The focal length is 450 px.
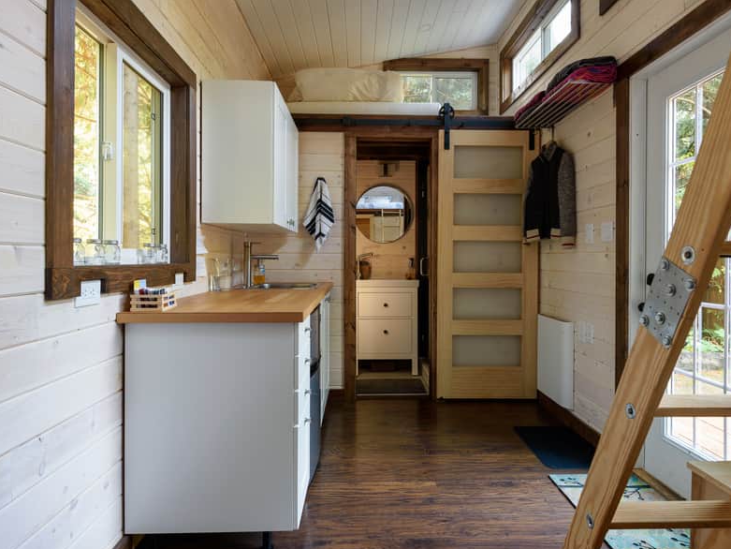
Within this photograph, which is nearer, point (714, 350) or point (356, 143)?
point (714, 350)

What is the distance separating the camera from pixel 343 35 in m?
3.67

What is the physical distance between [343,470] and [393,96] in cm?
279

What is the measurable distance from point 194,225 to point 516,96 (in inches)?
112

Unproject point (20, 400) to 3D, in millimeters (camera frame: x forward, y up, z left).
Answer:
(1186, -307, 839)

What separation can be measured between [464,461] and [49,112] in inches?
89.8

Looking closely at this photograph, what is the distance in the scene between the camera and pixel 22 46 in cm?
116

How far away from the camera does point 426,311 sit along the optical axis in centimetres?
470

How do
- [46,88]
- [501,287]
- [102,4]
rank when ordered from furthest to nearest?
1. [501,287]
2. [102,4]
3. [46,88]

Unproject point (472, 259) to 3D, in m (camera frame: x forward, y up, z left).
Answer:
(3.44, 0.11, -0.84)

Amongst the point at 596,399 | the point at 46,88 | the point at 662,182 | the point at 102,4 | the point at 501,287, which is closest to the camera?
the point at 46,88

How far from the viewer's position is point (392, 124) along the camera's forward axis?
344 cm

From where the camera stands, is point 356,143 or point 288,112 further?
point 356,143

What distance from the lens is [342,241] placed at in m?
3.47

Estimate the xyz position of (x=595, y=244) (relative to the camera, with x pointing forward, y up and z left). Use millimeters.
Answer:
(2484, 171, -1331)

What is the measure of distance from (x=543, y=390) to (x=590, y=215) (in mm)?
1361

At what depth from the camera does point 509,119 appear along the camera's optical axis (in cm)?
332

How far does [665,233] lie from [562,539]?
54.1 inches

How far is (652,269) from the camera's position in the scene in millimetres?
2071

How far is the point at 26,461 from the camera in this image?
1.22 metres

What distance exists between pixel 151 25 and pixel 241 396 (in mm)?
1455

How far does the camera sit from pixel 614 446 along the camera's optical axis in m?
0.66

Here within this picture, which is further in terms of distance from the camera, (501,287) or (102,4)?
(501,287)
